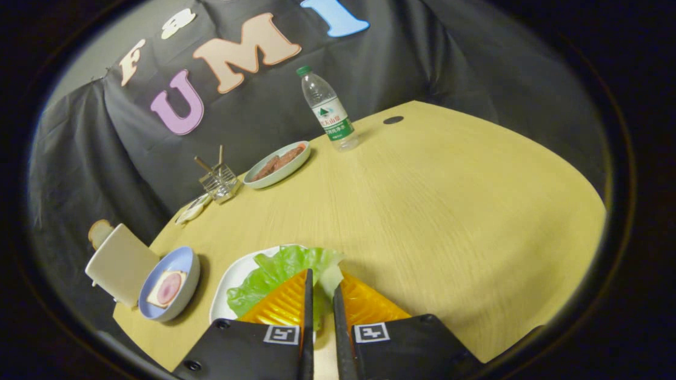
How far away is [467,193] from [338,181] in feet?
0.690

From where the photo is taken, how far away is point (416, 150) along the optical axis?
1.034 ft

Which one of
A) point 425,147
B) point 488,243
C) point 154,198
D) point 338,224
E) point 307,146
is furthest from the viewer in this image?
point 154,198

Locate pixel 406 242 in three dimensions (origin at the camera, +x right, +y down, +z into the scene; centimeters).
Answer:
(6.6, 5.7, 17.6)

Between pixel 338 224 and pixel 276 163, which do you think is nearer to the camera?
pixel 338 224

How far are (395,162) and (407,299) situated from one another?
0.786 feet

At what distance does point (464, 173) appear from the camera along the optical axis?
0.218m

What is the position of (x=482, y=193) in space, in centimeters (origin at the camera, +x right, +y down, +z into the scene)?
(16.1, 0.3, 17.7)

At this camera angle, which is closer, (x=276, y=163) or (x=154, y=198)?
(x=276, y=163)

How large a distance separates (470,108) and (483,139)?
0.613 m

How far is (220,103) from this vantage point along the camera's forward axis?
0.654 m

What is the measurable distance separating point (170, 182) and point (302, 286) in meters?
1.113

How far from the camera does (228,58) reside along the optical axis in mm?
539

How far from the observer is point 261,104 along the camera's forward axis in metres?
0.686

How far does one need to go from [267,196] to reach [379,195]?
264 millimetres

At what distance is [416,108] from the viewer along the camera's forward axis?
529 millimetres

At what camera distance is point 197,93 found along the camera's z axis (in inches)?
23.88

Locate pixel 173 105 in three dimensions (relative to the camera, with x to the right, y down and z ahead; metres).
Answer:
(-0.765, -0.474, 0.613)

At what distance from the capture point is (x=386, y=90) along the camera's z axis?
2.053 feet

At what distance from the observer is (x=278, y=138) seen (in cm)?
77.7

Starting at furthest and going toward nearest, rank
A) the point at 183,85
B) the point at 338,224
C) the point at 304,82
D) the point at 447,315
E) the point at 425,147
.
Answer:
the point at 183,85, the point at 304,82, the point at 425,147, the point at 338,224, the point at 447,315

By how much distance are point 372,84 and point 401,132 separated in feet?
1.194

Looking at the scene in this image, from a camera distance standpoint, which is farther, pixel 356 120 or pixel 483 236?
pixel 356 120
